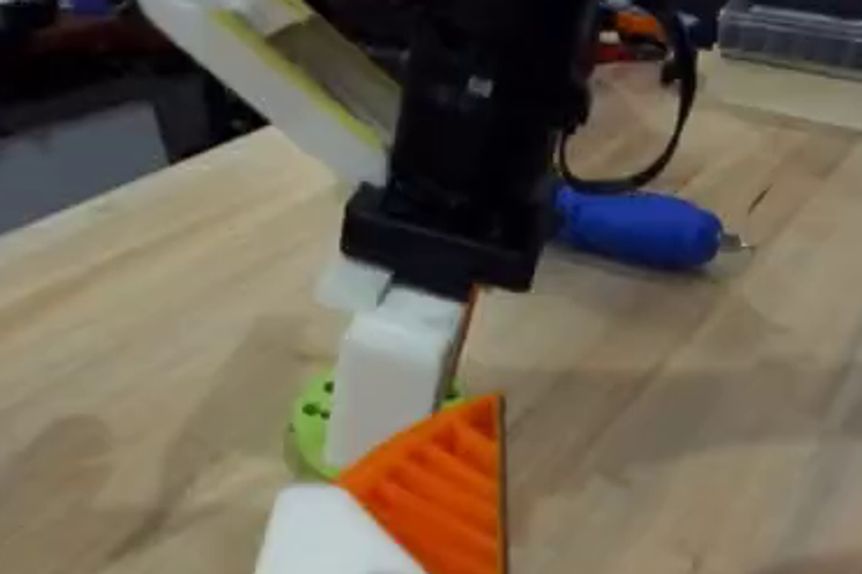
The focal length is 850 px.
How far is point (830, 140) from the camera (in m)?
0.759
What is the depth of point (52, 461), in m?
0.416
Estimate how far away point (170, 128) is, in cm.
280.7
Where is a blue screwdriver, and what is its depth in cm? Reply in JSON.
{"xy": [649, 231], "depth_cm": 55.1}
